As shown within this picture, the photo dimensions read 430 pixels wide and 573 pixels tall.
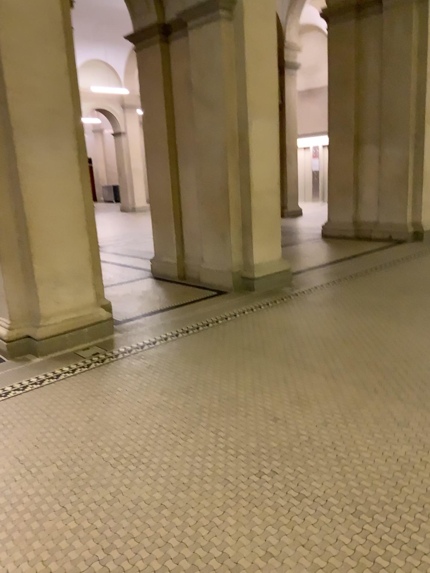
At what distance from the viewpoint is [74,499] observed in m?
2.15

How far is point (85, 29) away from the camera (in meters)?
4.22

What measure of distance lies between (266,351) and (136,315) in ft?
5.32

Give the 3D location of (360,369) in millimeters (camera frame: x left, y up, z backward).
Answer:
(-1026, -625, -3334)

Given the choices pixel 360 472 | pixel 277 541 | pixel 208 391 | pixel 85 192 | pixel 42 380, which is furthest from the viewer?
pixel 85 192

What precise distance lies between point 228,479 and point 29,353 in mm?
2327

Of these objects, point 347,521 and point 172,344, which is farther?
point 172,344

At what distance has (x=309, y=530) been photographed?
1890mm

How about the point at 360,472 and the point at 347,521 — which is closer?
the point at 347,521

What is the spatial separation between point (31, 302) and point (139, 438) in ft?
6.43

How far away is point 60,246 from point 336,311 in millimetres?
2649

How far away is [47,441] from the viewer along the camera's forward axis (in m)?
2.64

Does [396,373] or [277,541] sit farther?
[396,373]

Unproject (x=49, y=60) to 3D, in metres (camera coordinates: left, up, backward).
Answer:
(1.30, 1.73, -3.75)

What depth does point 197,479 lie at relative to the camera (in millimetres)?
2240

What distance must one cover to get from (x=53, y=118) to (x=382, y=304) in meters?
3.51

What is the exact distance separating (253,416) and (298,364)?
0.81 m

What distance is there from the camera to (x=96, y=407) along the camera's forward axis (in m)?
3.00

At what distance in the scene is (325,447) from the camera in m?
2.42

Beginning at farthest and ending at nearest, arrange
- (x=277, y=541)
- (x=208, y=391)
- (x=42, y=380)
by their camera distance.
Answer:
(x=42, y=380), (x=208, y=391), (x=277, y=541)

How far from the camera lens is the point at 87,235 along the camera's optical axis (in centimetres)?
427

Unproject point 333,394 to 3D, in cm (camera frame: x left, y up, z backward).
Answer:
(-75, -71, -299)

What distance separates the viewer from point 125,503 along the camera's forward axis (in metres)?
2.10
